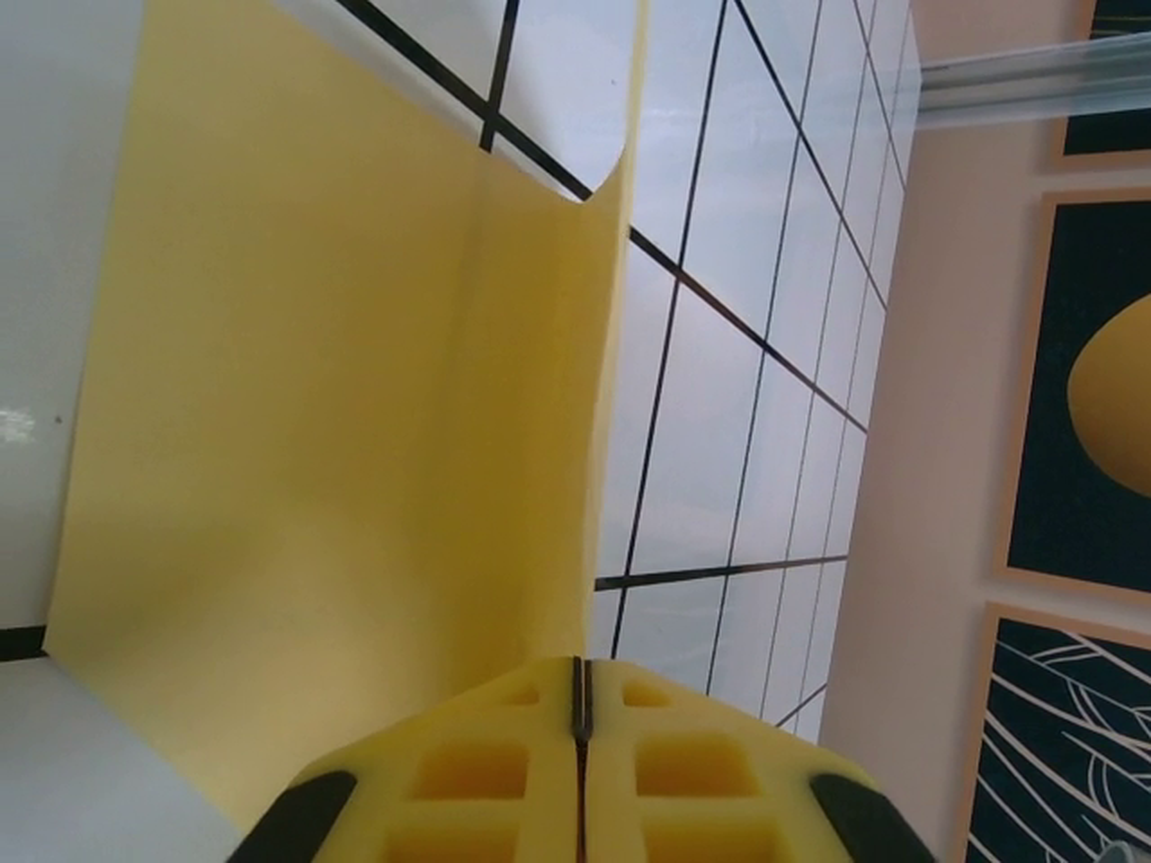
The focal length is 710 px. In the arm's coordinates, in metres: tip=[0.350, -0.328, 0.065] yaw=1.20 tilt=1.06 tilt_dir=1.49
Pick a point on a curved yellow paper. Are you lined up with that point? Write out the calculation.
Curved yellow paper: pixel (333, 489)
Spot straight below the gripper: (313, 605)
Gap right in the image ≈ 0.007 m
Gap up in the image ≈ 0.019 m
Image right, in the arm's axes = (cos(yaw), sin(yaw)) = (cos(1.20), sin(1.20)) = (0.362, 0.932)
Image up, in the arm's axes = (-sin(yaw), cos(yaw)) = (-0.932, 0.362)
Move = gap right * image right + gap up * image up = 0.007 * (0.362, 0.932) + 0.019 * (-0.932, 0.362) = (-0.015, 0.013) m
Goal = tip + move = (0.350, -0.328) + (-0.015, 0.013) = (0.335, -0.315) m
Length of the move = sqrt((-0.015)^2 + 0.013^2) = 0.01985 m
Lined up (within 0.02 m)? 0.01985 < 0.02, so yes
